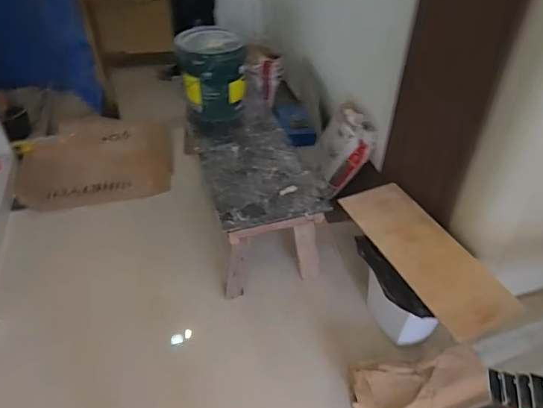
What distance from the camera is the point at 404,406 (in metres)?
1.36

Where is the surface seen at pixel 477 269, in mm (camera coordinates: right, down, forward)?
(574, 182, 1206)

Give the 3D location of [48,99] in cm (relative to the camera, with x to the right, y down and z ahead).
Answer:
(-121.4, -56.8, 235.6)

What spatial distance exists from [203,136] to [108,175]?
0.71 m

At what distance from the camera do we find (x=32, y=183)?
200.1cm

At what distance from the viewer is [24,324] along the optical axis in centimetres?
165.6

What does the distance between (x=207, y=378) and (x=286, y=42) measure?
6.311 feet

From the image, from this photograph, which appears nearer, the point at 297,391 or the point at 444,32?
the point at 444,32

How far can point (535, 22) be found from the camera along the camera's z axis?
1.04 metres

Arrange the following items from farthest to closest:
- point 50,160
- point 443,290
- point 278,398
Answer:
point 50,160 → point 278,398 → point 443,290

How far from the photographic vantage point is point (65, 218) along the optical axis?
2.02m

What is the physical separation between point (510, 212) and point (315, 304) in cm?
77.3

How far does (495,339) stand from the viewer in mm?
1530

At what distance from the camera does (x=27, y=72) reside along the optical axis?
2.29 metres

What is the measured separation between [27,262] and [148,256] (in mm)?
494

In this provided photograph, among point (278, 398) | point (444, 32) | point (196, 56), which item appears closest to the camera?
point (444, 32)

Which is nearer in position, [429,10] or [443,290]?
[443,290]

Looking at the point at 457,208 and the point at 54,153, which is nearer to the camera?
the point at 457,208

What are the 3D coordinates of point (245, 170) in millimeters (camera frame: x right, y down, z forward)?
(-98, -125, 1608)

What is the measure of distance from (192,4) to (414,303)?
1.94m

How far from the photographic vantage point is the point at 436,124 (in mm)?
1421

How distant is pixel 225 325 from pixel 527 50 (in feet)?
4.65

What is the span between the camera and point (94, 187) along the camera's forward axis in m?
2.11
